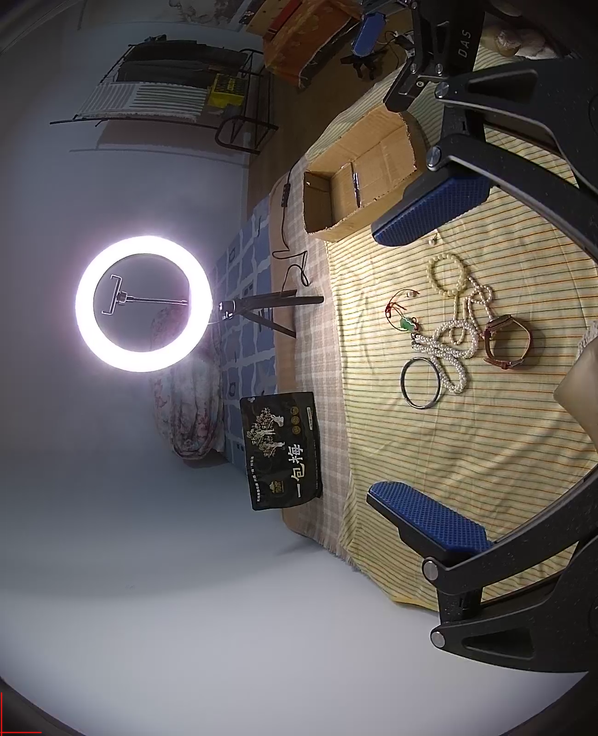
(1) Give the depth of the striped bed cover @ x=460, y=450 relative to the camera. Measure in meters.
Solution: roughly 0.30m
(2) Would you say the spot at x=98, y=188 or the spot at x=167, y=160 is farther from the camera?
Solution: the spot at x=167, y=160
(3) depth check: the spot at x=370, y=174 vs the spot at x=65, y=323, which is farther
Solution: the spot at x=65, y=323
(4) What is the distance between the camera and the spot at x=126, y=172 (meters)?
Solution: roughly 1.45m
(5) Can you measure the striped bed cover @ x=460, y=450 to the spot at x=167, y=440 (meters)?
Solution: roughly 1.15m
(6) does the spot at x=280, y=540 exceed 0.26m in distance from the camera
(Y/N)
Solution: Y
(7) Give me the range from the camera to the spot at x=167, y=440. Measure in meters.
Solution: roughly 1.14m
